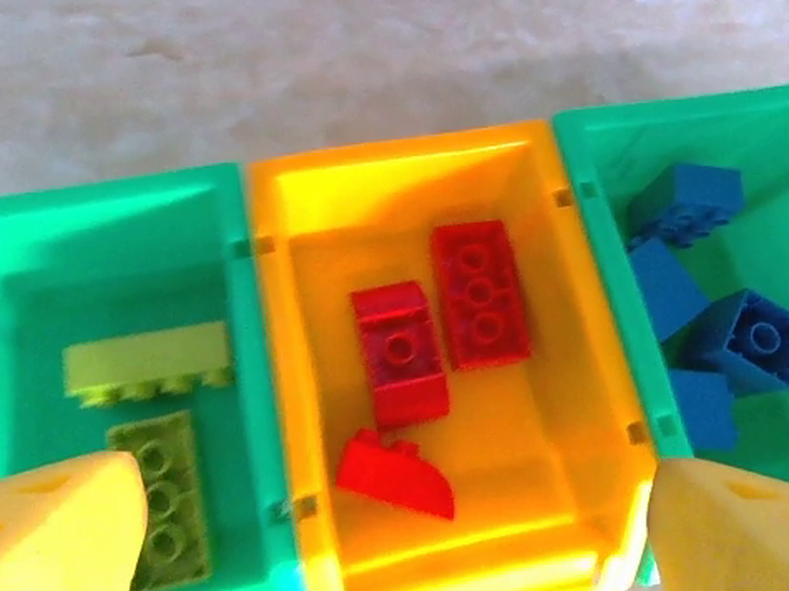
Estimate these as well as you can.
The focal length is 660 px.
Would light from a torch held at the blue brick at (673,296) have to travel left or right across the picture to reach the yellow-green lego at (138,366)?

left

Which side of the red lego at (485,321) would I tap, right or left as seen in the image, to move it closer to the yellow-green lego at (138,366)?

right

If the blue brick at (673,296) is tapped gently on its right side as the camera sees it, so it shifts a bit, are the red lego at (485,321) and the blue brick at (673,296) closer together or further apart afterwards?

closer together

